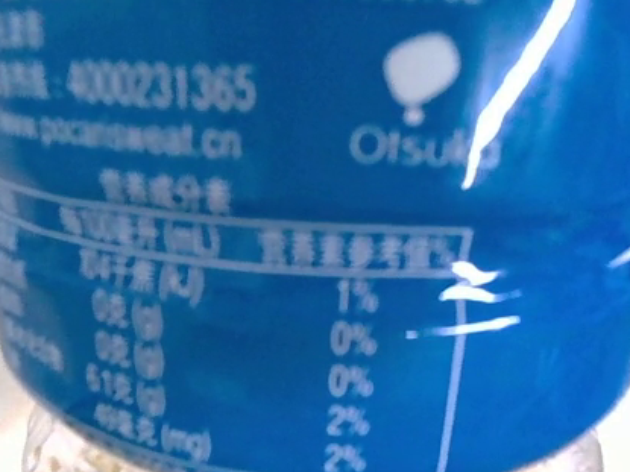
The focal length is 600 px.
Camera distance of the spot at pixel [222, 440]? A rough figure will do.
approximately 0.06 meters
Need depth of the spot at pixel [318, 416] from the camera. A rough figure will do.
approximately 0.06 meters
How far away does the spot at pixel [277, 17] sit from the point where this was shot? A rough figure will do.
approximately 0.06 meters
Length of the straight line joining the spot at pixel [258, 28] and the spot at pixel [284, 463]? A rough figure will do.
approximately 0.04 meters
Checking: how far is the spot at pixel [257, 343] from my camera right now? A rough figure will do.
approximately 0.06 meters
